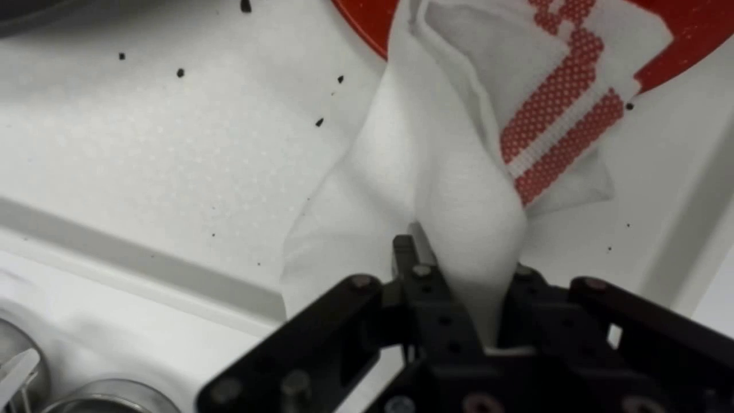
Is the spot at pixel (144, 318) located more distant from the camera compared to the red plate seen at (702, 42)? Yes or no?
Yes.
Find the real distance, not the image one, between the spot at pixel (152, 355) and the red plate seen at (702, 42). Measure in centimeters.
36.6 centimeters.
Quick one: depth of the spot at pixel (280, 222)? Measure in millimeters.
249 millimeters.
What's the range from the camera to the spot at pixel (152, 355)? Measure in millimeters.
273 millimeters.
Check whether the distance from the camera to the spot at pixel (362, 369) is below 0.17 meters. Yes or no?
Yes.
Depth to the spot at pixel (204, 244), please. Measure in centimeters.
25.2 centimeters.
